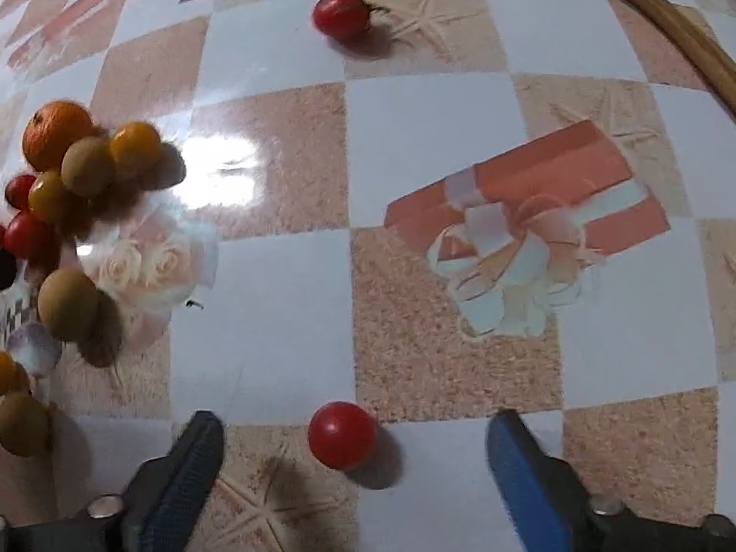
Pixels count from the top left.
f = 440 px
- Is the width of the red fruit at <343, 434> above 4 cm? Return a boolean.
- false
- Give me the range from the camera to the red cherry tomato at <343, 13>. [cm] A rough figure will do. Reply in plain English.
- Estimated at 14 cm.
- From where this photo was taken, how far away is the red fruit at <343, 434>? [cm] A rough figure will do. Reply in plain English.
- The camera is 12 cm from the red fruit at <343, 434>.
